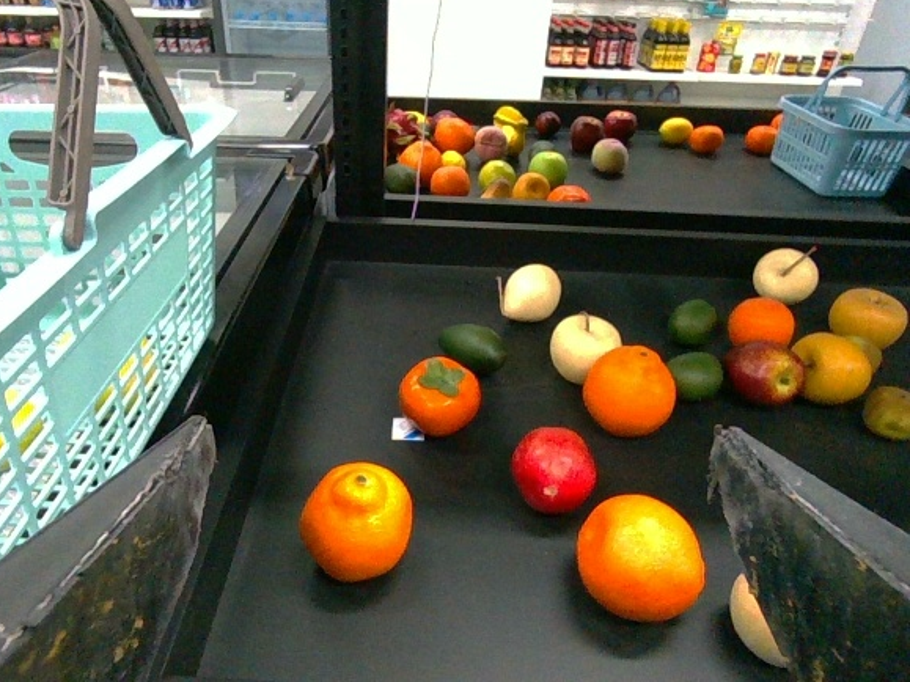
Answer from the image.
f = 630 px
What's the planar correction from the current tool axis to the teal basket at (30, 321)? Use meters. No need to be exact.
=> left by 0.16 m; down by 0.06 m
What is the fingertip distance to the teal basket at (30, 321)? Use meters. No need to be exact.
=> 0.22 m
